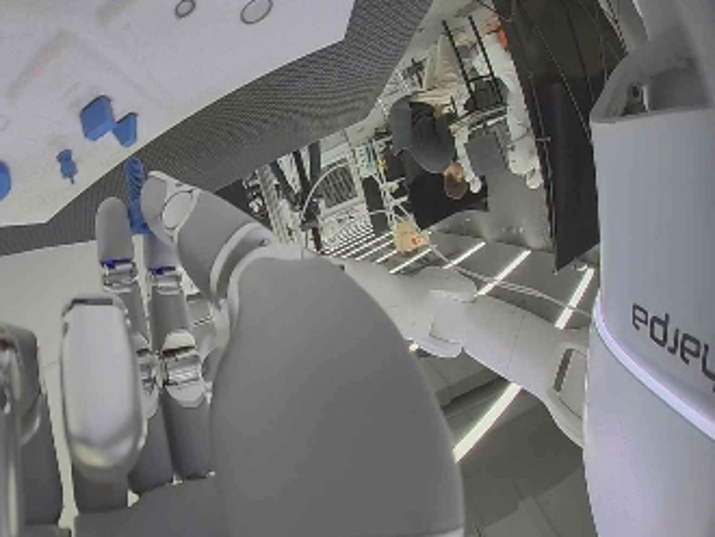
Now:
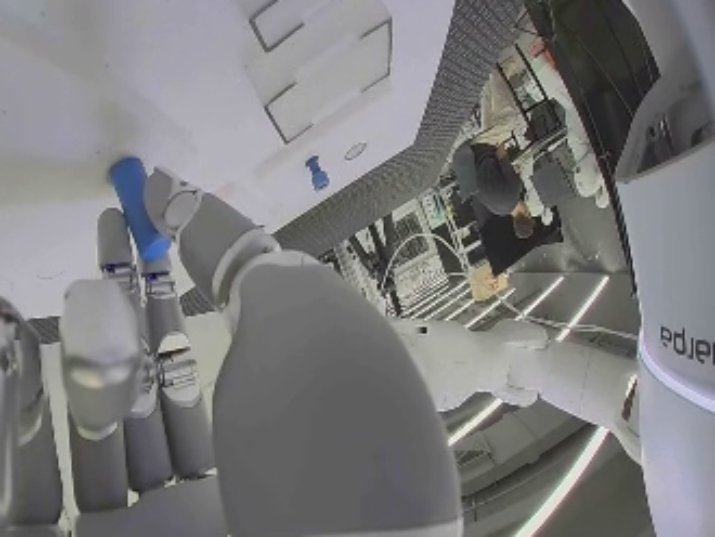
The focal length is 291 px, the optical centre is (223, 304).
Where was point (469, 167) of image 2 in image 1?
[404, 123]
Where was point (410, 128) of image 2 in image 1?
[337, 12]
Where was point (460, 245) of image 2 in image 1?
[388, 198]
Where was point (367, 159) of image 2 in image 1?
[277, 40]
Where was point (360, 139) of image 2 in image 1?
out of view
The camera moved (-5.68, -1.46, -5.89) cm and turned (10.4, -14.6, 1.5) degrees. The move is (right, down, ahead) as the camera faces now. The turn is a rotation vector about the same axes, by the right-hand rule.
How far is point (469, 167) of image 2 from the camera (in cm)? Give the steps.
In image 1: (404, 123)
Lens distortion: too large to triangulate
Depth by eye ≈ 128.7 cm
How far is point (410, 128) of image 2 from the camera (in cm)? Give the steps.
In image 1: (337, 12)
Lens distortion: too large to triangulate
Depth by eye ≈ 24.0 cm
